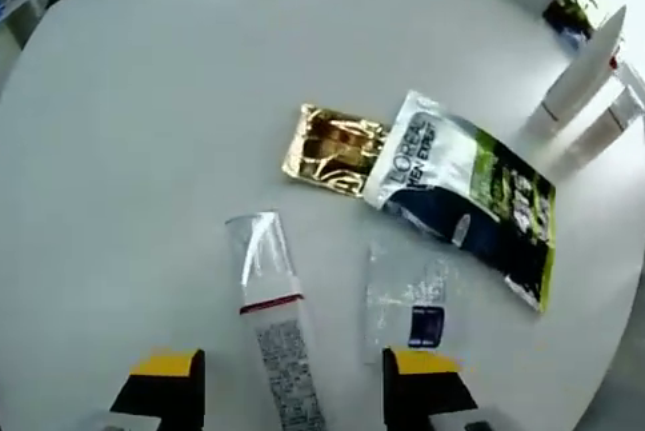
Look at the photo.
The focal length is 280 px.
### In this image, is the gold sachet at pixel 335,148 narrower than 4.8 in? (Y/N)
Y.

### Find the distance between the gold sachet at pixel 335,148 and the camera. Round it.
Around 17 cm.

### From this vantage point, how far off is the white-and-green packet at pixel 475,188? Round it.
Around 16 cm.

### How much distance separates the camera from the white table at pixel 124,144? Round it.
Around 17 cm.

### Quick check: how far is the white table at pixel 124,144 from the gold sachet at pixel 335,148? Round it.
Around 14 cm.

